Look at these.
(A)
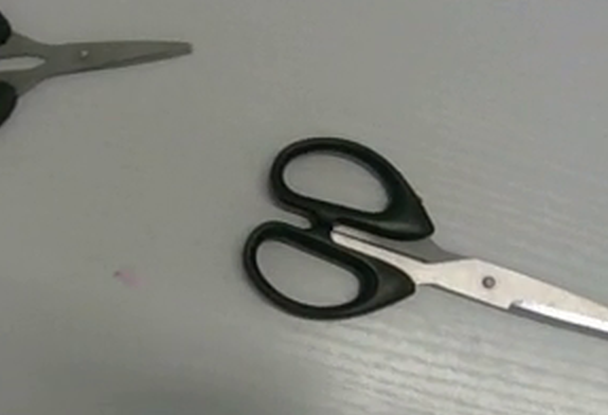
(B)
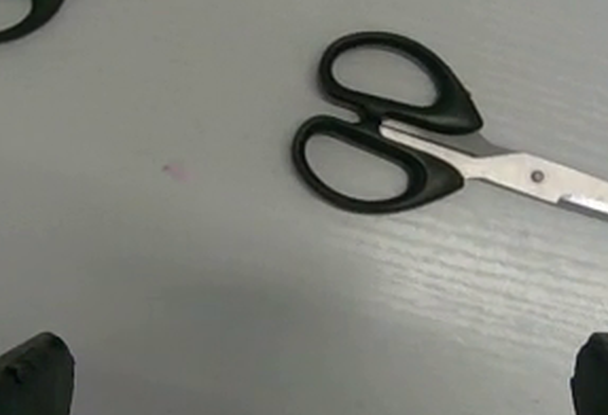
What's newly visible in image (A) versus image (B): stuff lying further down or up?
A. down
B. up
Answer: B
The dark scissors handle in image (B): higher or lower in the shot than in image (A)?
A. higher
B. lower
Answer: A
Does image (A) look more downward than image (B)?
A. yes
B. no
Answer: B
